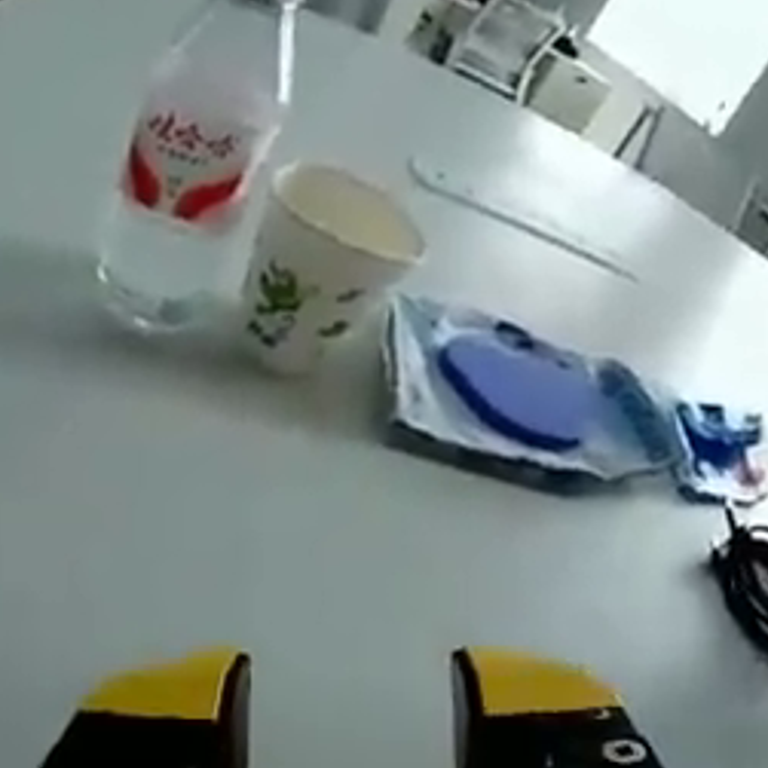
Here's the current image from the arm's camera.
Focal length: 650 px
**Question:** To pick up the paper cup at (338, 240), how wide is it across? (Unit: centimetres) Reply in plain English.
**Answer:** Width-wise, the paper cup at (338, 240) comes in at 6.0cm.

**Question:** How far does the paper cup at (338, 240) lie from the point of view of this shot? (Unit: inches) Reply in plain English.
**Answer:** The estimated depth of the paper cup at (338, 240) from the camera is 9.8in.

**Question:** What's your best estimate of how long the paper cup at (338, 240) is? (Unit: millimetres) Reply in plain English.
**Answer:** The estimated length of the paper cup at (338, 240) is 93mm.

